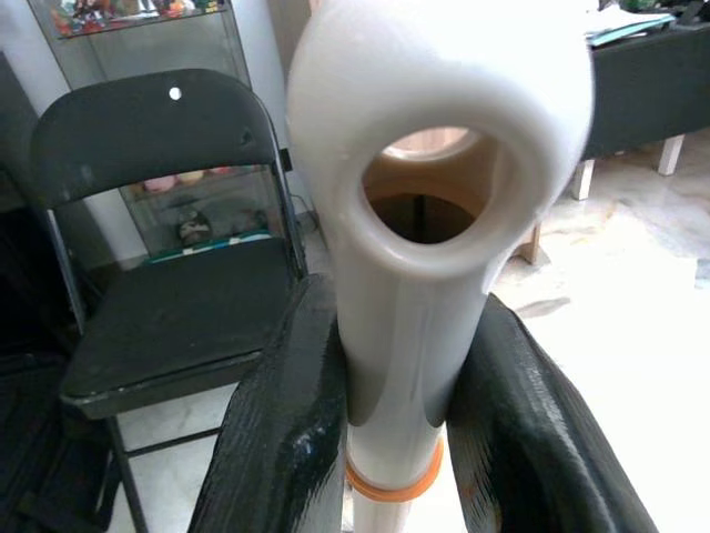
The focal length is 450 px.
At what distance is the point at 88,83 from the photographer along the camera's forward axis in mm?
1045

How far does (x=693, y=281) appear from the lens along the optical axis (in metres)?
1.224

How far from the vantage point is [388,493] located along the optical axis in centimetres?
10.2

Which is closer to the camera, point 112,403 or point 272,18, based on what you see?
point 112,403

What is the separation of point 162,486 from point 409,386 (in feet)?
3.468

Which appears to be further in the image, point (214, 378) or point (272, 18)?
point (272, 18)

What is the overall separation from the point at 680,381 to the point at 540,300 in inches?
14.23

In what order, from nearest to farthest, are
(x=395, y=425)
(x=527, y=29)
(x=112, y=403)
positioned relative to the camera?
(x=527, y=29) → (x=395, y=425) → (x=112, y=403)

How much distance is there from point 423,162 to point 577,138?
0.085 feet

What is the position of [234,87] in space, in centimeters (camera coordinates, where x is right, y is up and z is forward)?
(-21.9, 32.1, 81.4)

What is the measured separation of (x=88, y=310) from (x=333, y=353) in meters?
0.923

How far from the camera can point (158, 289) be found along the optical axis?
0.841 m

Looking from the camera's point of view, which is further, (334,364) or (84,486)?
(84,486)

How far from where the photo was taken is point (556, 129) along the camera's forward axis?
6.9 centimetres

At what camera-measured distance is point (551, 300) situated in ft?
4.041

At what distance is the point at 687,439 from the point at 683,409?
7.2 centimetres

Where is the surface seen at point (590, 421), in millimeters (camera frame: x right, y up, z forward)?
(37, -25, 72)

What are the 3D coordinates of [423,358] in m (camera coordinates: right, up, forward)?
(0.010, -0.013, 0.066)

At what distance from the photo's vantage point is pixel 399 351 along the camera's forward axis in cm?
6.5

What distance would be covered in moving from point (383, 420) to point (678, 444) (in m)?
1.054

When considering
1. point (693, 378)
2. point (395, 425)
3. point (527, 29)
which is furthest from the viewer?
point (693, 378)

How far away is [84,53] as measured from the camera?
103.7cm

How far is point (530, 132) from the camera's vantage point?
0.067m
